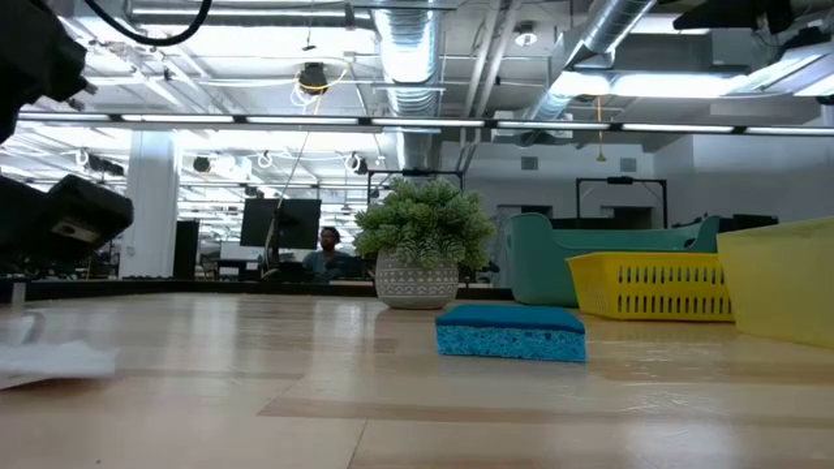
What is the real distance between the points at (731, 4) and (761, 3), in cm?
2.6
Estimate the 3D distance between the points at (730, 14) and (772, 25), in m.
0.04
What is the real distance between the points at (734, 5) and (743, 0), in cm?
0.8
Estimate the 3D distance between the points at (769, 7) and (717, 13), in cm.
6.9
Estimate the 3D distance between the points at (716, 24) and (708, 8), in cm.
1.9
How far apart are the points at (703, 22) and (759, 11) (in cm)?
5.2
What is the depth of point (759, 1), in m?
0.44
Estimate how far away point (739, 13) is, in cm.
44.7
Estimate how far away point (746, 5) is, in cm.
44.4
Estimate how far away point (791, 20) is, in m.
0.45
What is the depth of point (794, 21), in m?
0.45
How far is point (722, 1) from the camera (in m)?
0.46
